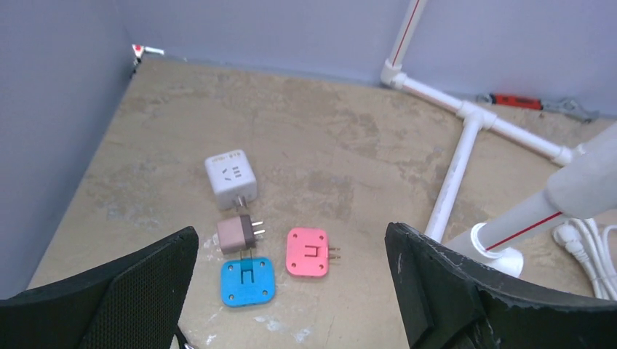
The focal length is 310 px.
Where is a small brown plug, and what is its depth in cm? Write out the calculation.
Pixel: (236, 234)
Edge pixels: (218, 239), (256, 228)
Apparent size = sqrt((256 - 218)^2 + (239 - 228)^2) = 40 px
Physical size: about 4.9 cm
Depth = focal length * physical size / apparent size = 310 * 4.9 / 40 = 38.0 cm
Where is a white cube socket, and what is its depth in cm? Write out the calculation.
Pixel: (231, 178)
Edge pixels: (224, 153), (238, 195)
Apparent size = sqrt((238 - 224)^2 + (195 - 153)^2) = 44 px
Physical size: about 6.0 cm
Depth = focal length * physical size / apparent size = 310 * 6.0 / 44 = 42.3 cm
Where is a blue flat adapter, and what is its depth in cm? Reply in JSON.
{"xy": [247, 281], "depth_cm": 38.4}
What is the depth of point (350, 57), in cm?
61.0
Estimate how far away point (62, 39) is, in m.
0.42
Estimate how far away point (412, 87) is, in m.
0.61
